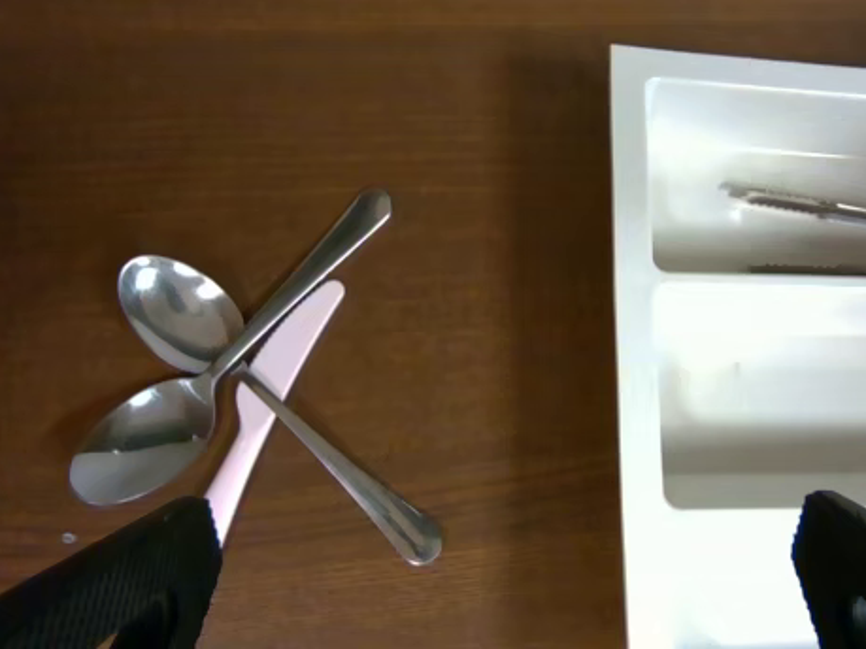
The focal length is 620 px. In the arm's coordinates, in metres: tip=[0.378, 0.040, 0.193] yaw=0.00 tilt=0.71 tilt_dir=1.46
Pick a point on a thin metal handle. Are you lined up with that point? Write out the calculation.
Thin metal handle: pixel (410, 529)
Where the gripper would land, going straight down: (468, 486)
Error right in the image ≈ -0.026 m
Error up in the image ≈ -0.020 m
Image right, in the arm's axes = (cos(yaw), sin(yaw)) = (cos(0.00), sin(0.00)) = (1.000, 0.000)
Image up, in the arm's axes = (-sin(yaw), cos(yaw)) = (0.000, 1.000)
Move = error right × image right + error up × image up = -0.026 × (1.000, 0.000) + (-0.020) × (0.000, 1.000) = (-0.026, -0.020) m
Goal = tip + move = (0.378, 0.040) + (-0.026, -0.020) = (0.352, 0.020) m
Length of the move = √((-0.026)² + (-0.020)²) = 0.033 m
Lined up (within 0.02 m)? 0.033 ≥ 0.02, so no
